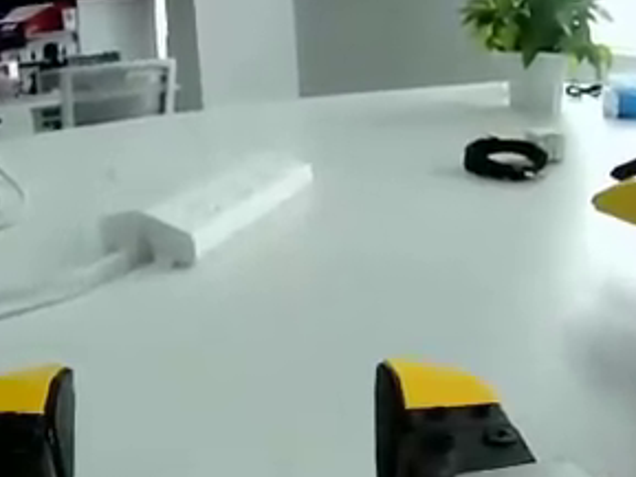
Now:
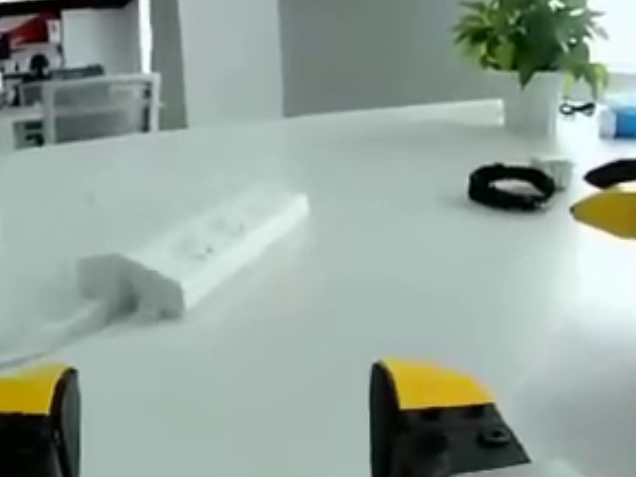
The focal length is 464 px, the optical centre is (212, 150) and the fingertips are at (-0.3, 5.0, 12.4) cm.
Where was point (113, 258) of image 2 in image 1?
[133, 214]
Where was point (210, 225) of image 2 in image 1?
[220, 187]
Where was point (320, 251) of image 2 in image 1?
[325, 217]
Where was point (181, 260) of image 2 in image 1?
[193, 216]
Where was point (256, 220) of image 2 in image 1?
[264, 184]
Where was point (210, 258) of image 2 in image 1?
[220, 214]
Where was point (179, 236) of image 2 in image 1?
[192, 197]
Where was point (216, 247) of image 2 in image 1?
[226, 205]
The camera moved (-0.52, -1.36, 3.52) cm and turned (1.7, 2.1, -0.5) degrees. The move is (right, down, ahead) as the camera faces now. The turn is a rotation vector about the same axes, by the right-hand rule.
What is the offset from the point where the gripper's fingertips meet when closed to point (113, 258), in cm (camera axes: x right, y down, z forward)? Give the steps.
Same point in image 1: (133, 214)
Lens distortion: too large to triangulate
Estimated depth ≈ 27.9 cm
Right of the camera ≈ -6.1 cm
Down from the camera ≈ 6.7 cm
From the fingertips = (right, down, depth) - fingertips = (-6.1, 6.7, 27.9) - (-0.3, 5.0, 12.4) = (-5.8, 1.7, 15.5) cm
Between the fingers? no
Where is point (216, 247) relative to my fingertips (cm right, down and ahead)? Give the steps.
Same point in image 1: (226, 205)
Lens distortion: small
With the camera's turn undone = (226, 205) rotated by (-1.7, -2.1, 0.5) degrees = (208, 219)
Disparity in y = 219 - 247 = -28 px
Pixels from centre = 219 - 150 = 69 px
Depth = (focal length × move down - pixels from centre × move ahead) / disparity = (464 × (-1.36) - 69 × 3.52) / (-28) = (-631.04 - 242.88) / (-28) = -873.92 / (-28) = 31.2 cm
Right of the camera = (x - centre x) × depth / focal length = (216 - 212) × 31.2 / 464 = 0.3 cm
Down from the camera = (y - centre y) × depth / focal length = (247 - 150) × 31.2 / 464 = 6.5 cm
From the fingertips = (right, down, depth) - fingertips = (0.3, 6.5, 31.2) - (-0.3, 5.0, 12.4) = (0.6, 1.5, 18.8) cm
Between the fingers? no
